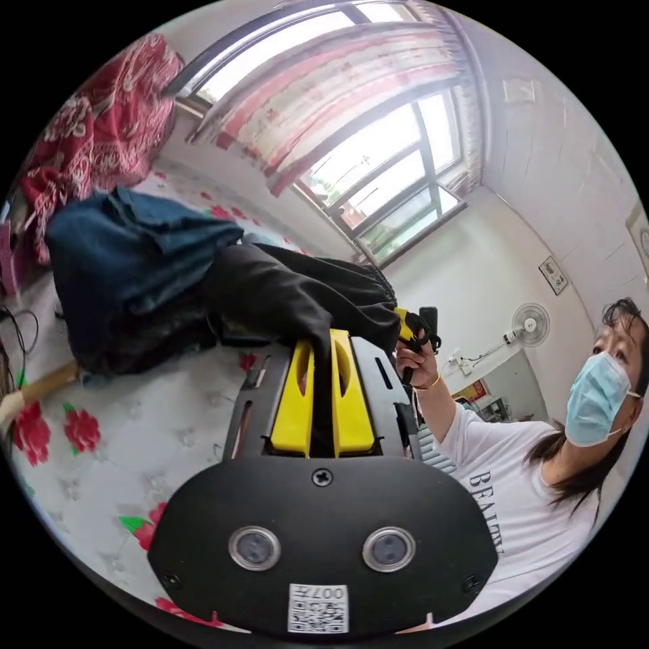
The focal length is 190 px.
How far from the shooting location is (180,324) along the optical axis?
1.100ft

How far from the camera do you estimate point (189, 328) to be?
1.217ft
